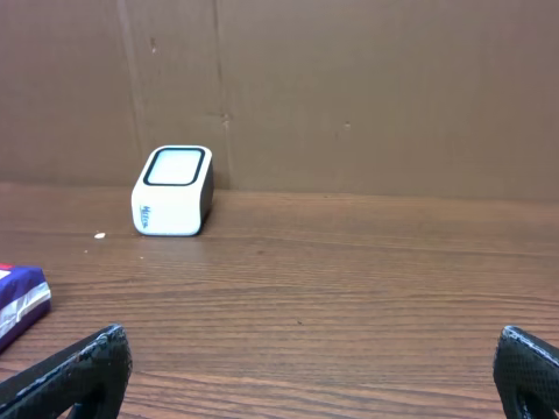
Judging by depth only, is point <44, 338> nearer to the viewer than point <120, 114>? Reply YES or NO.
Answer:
YES.
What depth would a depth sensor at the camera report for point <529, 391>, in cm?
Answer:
7.6 centimeters.
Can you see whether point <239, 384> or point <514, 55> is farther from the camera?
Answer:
Point <514, 55>.
